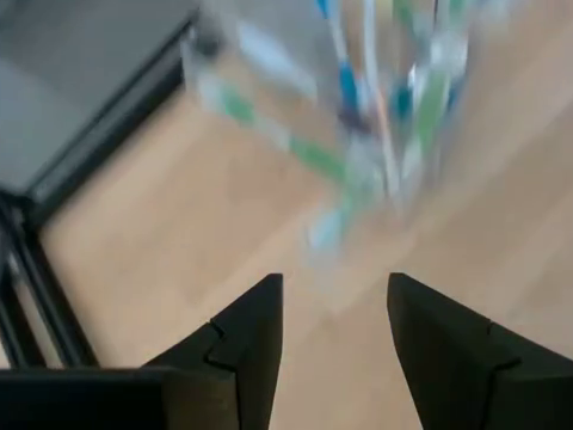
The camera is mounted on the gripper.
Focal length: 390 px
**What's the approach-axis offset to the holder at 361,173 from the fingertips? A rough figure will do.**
Approx. 9 in

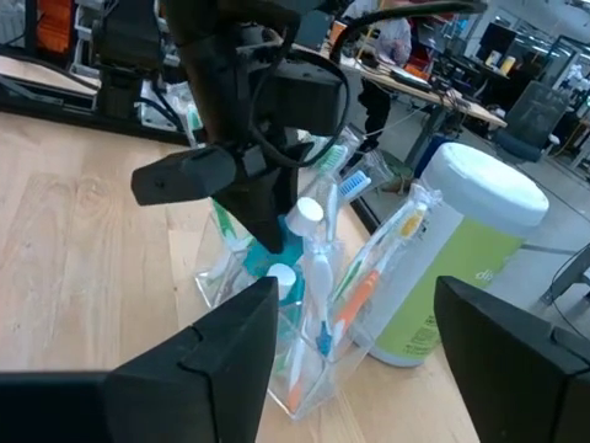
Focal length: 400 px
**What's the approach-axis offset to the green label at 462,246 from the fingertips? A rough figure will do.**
Approx. 8 in

